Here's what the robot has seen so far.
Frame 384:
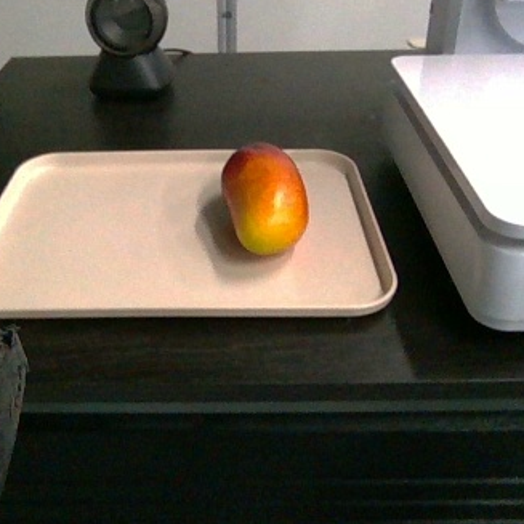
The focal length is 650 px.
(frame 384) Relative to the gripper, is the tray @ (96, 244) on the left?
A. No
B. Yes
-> B.
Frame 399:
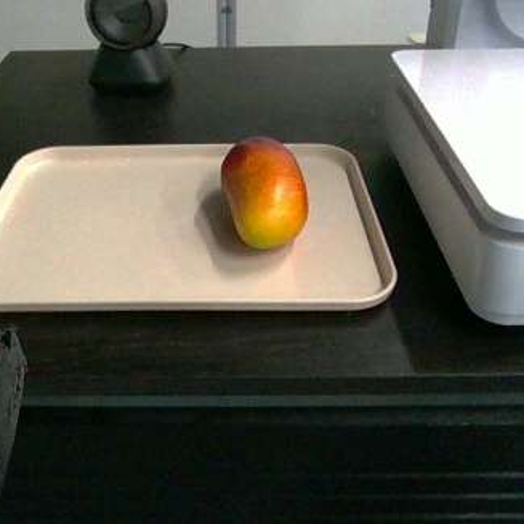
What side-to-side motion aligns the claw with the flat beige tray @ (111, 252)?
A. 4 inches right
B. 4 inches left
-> B.
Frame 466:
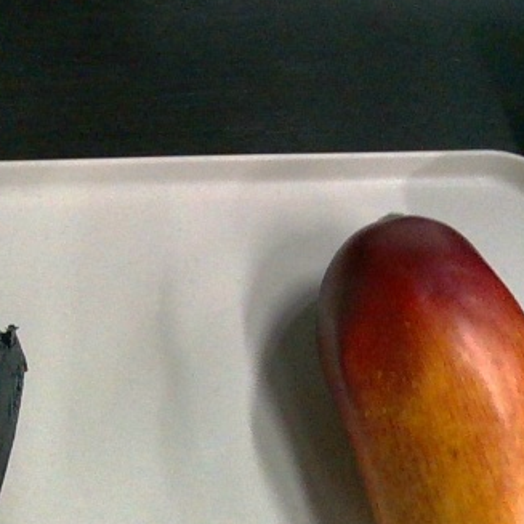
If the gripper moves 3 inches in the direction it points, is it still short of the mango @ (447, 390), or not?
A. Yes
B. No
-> B.
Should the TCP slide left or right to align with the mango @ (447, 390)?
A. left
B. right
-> B.
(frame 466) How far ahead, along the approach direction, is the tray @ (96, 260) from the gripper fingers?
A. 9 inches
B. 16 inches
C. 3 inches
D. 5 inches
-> D.
